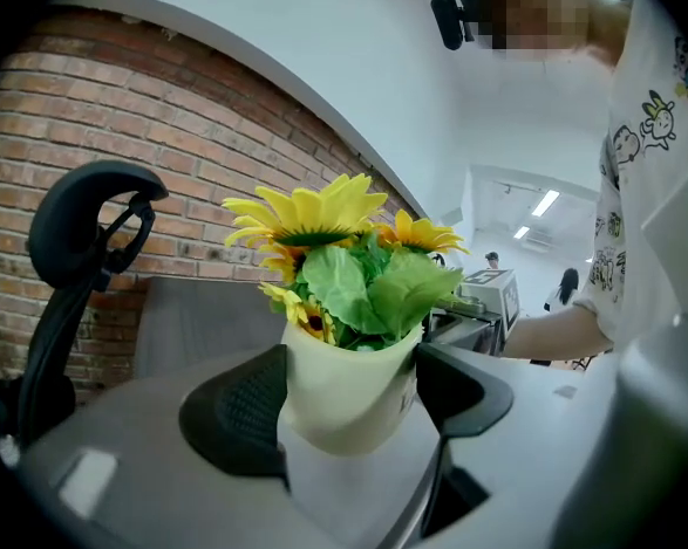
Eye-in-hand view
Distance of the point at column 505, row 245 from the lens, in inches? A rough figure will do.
~148 in.
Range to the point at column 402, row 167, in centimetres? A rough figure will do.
~83 cm.
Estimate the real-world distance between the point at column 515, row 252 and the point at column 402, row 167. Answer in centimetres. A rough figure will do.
~511 cm.
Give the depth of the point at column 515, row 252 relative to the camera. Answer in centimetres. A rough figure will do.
~359 cm.
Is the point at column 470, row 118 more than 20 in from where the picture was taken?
Yes.
